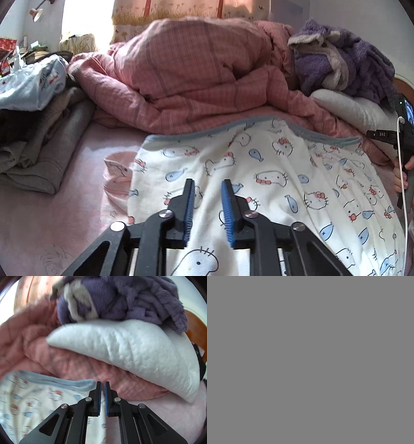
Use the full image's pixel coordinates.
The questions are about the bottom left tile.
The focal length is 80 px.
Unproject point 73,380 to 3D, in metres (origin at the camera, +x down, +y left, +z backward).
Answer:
(0.035, 0.063, -0.156)

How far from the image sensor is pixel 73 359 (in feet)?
0.535

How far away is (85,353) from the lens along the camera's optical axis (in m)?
0.142

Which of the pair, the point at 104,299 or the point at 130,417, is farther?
the point at 104,299

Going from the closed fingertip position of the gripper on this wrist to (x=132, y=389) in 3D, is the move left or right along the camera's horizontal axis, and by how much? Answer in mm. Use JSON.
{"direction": "right", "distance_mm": 56}

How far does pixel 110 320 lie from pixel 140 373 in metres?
0.135

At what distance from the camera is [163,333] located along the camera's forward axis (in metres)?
0.111

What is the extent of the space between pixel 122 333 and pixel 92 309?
109 mm

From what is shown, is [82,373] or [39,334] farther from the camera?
[39,334]

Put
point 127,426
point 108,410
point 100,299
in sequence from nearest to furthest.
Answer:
point 127,426
point 108,410
point 100,299

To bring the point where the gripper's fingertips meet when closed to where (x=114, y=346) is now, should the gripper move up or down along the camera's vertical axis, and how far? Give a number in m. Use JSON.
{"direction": "up", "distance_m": 0.061}

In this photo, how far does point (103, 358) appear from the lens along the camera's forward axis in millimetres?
131

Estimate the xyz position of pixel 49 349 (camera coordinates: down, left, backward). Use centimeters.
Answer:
(-3.3, 13.4, -16.2)

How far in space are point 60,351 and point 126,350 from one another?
0.480ft

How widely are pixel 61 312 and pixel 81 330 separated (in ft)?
0.408

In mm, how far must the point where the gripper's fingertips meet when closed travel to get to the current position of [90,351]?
61

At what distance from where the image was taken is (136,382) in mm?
143

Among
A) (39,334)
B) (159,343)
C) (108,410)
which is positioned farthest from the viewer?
(39,334)

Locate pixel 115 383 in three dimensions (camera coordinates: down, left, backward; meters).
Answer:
(0.037, -0.022, -0.145)

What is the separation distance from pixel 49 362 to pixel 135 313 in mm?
238

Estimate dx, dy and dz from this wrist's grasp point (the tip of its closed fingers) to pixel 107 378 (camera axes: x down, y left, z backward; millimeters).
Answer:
(-7, -7, -17)

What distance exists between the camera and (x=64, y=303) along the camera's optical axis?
14.3 centimetres

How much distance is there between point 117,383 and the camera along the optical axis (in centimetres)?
14.5

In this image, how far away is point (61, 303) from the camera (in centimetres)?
14.4

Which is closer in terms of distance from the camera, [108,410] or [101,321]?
[108,410]

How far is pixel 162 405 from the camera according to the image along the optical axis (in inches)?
5.46

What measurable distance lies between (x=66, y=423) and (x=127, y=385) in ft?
0.412
